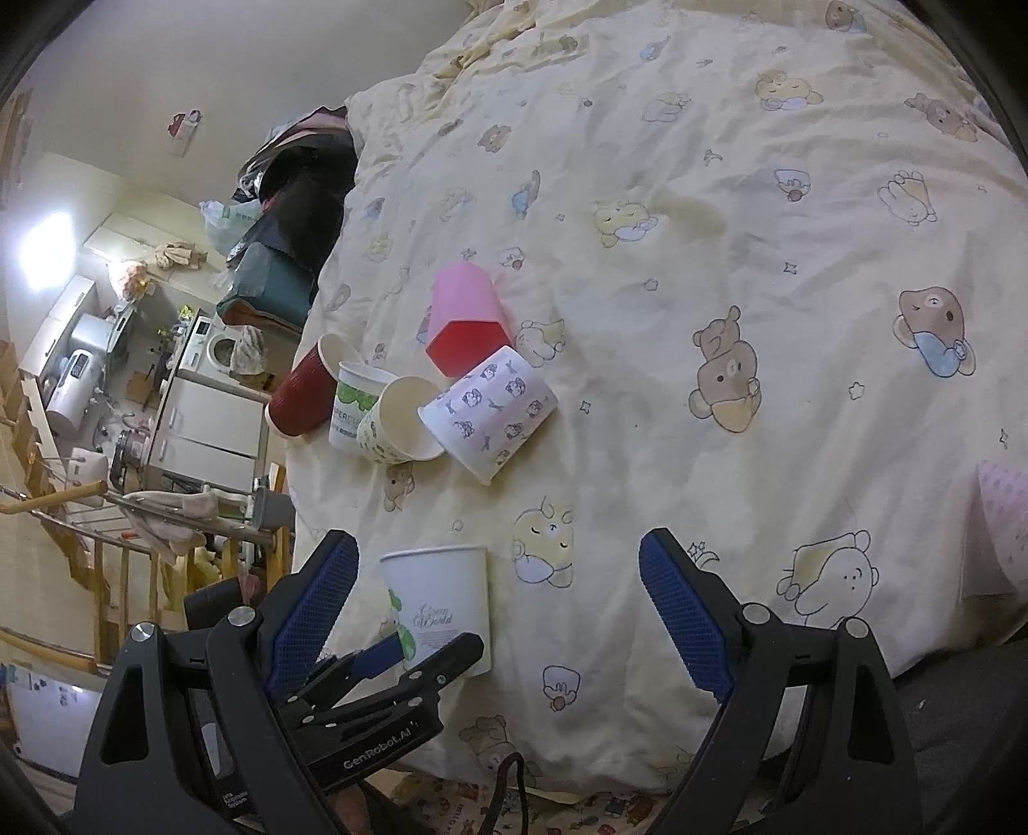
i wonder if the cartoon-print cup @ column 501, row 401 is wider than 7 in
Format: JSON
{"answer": false}

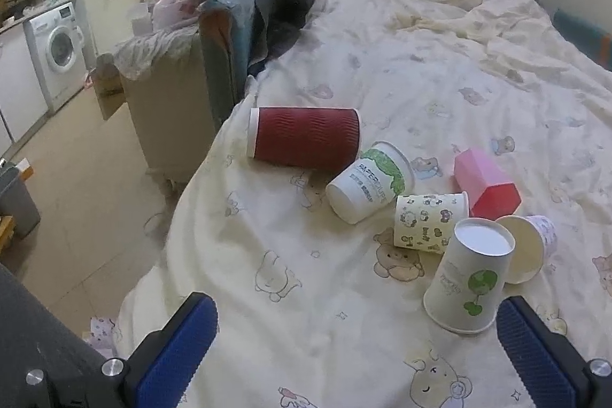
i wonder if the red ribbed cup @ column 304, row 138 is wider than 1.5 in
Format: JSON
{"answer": true}

